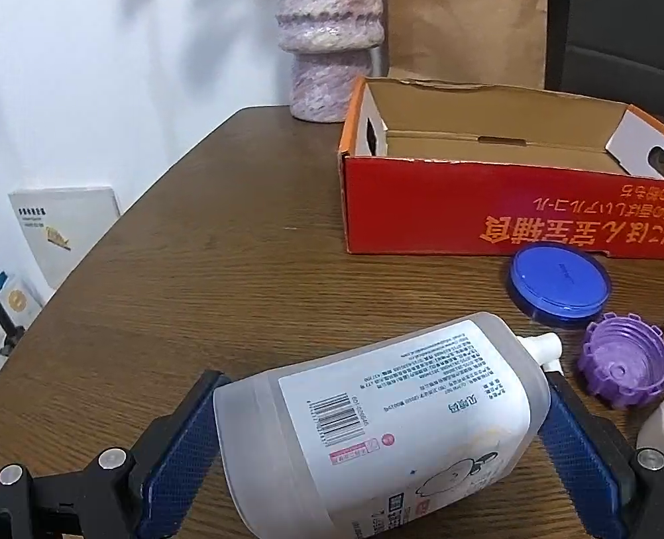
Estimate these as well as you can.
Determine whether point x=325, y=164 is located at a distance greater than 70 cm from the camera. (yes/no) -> No.
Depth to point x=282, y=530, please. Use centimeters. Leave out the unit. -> 7.6
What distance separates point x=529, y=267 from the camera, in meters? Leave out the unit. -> 0.225
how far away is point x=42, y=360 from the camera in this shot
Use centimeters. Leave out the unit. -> 20.6
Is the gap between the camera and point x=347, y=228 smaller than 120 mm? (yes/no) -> No.
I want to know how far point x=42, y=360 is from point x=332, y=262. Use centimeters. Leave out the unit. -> 20.4
